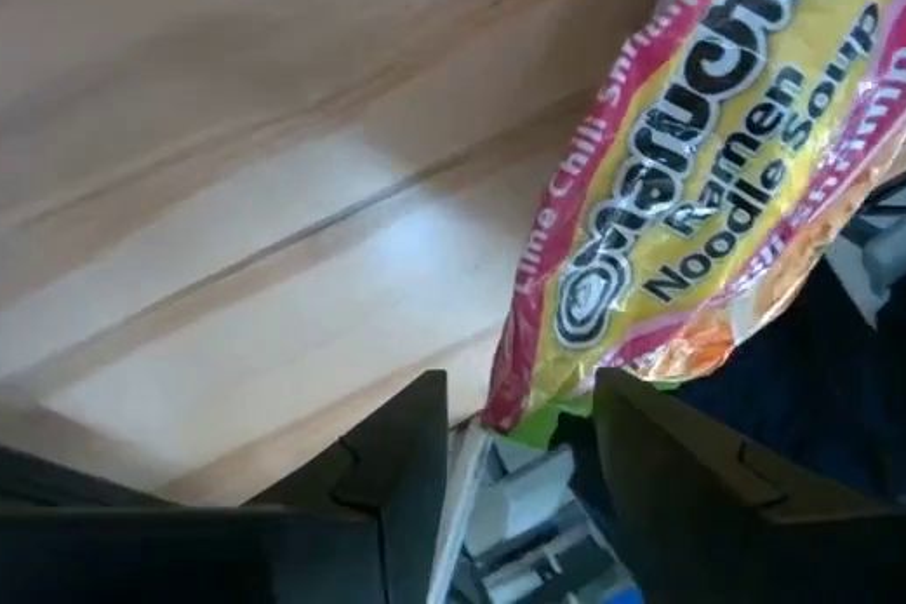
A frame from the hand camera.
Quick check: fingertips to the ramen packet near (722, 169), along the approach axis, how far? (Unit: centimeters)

1.8 cm

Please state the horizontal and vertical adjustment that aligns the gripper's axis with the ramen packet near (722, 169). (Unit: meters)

Right 0.039 m and up 0.041 m

